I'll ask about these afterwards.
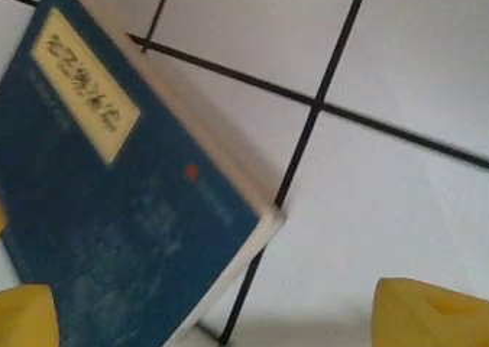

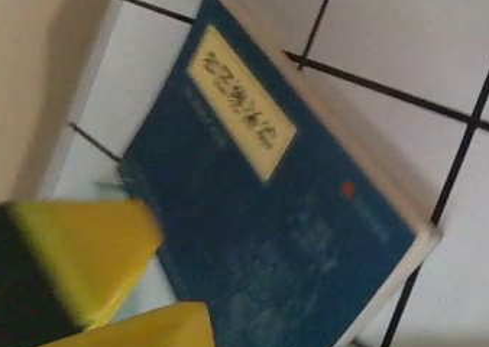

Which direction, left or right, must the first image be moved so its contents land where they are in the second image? Right
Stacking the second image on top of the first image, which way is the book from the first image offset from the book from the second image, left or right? Left
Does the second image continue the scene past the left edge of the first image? Yes
